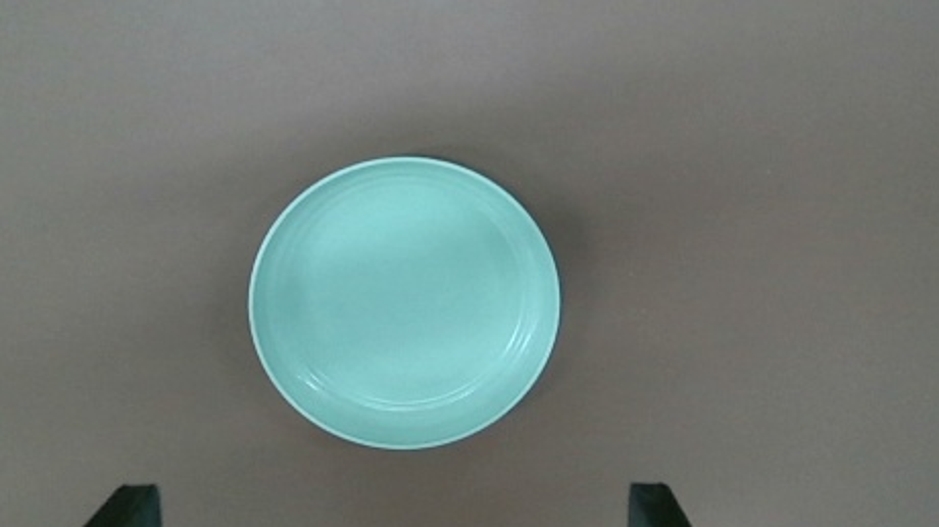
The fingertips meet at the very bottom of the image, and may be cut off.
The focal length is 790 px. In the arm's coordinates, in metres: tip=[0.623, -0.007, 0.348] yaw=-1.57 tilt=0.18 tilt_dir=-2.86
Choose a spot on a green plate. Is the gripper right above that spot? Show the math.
Green plate: at (403, 280)
Spot straight below the gripper: (401, 164)
Offset right in the image ≈ -0.002 m
Offset up in the image ≈ -0.081 m
Image right, in the arm's axes = (cos(yaw), sin(yaw)) = (cos(-1.57), sin(-1.57)) = (0.001, -1.000)
Image up, in the arm's axes = (-sin(yaw), cos(yaw)) = (1.000, 0.001)
Move = offset right × image right + offset up × image up = -0.002 × (0.001, -1.000) + (-0.081) × (1.000, 0.001) = (-0.081, 0.002) m
Goal = tip + move = (0.623, -0.007) + (-0.081, 0.002) = (0.542, -0.005) m
Length of the move = √((-0.081)² + 0.002²) = 0.081 m
Lined up (within 0.02 m)? 0.081 ≥ 0.02, so no
